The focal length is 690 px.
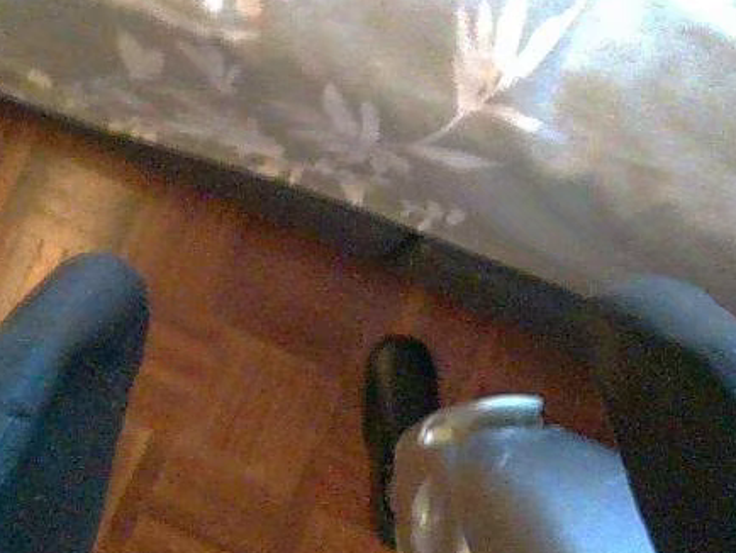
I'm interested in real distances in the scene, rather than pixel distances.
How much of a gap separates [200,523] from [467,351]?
1.024 ft

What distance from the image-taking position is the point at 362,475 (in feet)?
2.239

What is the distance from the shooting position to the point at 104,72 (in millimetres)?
352

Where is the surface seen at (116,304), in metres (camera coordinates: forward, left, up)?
(0.086, 0.032, -0.004)

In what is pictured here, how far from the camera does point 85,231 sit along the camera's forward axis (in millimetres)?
658

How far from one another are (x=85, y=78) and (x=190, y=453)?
0.410 metres

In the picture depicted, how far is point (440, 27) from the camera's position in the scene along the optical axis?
25.9 centimetres

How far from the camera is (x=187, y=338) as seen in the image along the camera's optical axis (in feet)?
2.180

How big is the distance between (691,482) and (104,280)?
0.246 feet

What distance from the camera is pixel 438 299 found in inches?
27.06

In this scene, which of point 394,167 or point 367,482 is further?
point 367,482

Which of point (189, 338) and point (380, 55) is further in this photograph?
point (189, 338)

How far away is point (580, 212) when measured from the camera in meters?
0.301

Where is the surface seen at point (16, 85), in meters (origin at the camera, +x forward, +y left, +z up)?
(0.415, 0.224, 0.121)

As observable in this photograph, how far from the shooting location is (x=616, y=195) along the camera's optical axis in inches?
11.24

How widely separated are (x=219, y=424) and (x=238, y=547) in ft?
0.397

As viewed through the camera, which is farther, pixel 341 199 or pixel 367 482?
pixel 367 482
